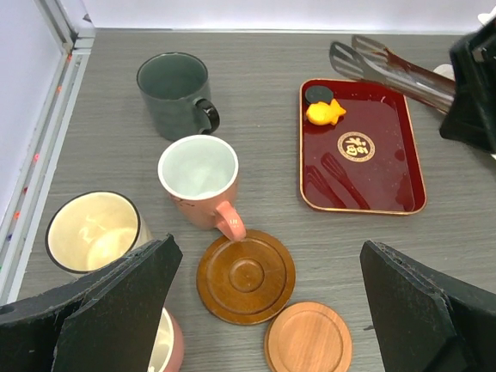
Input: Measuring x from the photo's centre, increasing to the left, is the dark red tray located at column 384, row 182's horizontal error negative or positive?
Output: negative
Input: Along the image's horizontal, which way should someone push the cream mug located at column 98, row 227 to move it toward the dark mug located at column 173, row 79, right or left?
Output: right
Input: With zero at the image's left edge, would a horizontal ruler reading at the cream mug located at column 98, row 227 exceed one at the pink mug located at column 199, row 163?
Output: no
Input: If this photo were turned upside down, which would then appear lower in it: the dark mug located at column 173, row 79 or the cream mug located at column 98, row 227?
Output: the dark mug
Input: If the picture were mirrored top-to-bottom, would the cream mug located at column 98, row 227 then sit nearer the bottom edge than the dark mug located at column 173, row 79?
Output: no
